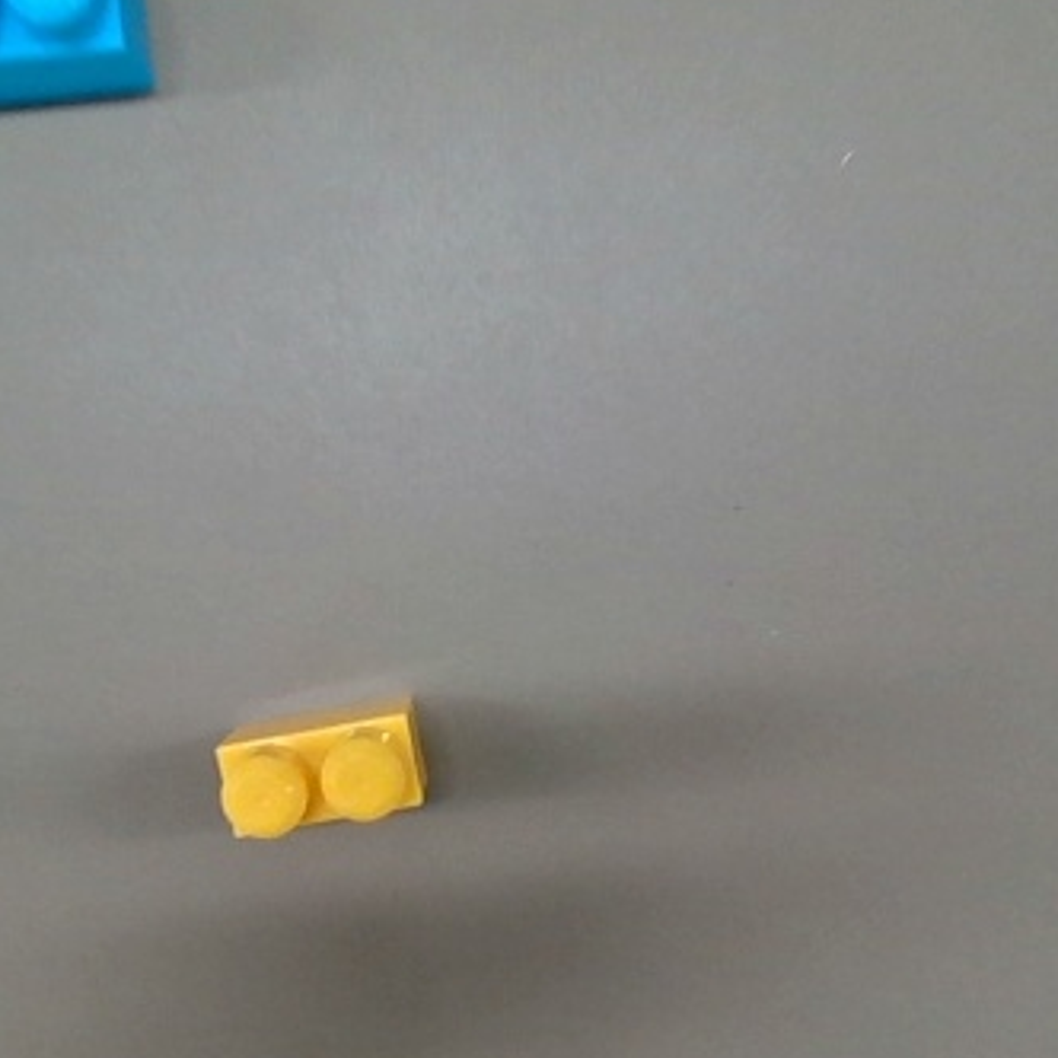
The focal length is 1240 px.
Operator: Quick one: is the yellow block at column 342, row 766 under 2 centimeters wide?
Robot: no
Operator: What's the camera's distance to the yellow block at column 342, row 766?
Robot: Close to 15.3 inches.
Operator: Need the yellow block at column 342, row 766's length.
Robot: Around 2.5 inches long.
